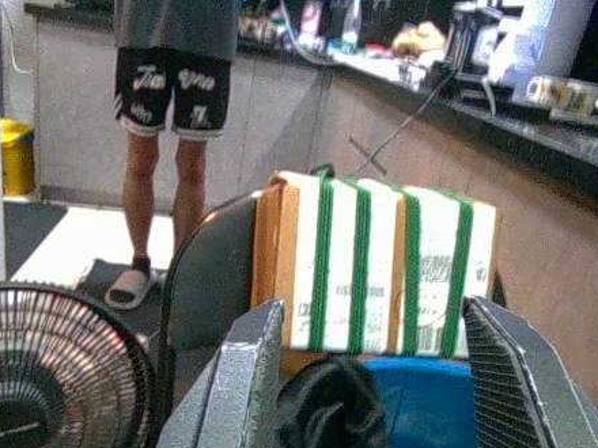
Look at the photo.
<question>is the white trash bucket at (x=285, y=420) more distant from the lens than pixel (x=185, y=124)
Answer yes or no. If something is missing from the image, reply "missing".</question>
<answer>missing</answer>
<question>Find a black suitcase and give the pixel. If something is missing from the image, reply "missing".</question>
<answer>missing</answer>
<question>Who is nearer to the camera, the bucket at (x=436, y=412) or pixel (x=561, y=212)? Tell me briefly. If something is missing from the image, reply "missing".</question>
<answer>The bucket at (x=436, y=412) is nearer the lens.</answer>
